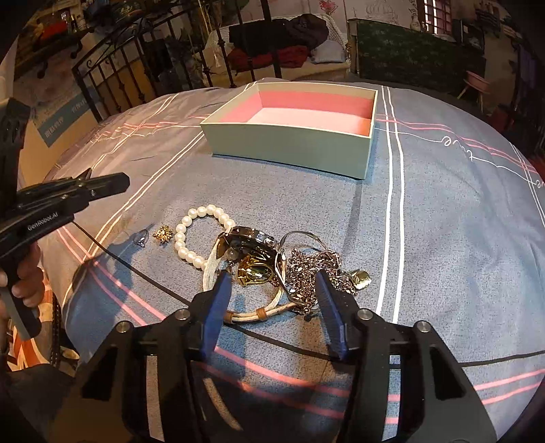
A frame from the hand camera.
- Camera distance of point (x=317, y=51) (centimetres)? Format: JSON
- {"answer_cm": 113.7}
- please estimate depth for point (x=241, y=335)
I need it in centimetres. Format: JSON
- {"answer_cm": 11.9}
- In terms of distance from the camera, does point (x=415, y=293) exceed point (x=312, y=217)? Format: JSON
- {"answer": false}
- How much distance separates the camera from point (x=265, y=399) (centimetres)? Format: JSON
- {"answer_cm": 8.7}
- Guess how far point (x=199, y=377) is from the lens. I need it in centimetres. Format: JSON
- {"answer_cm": 9.9}
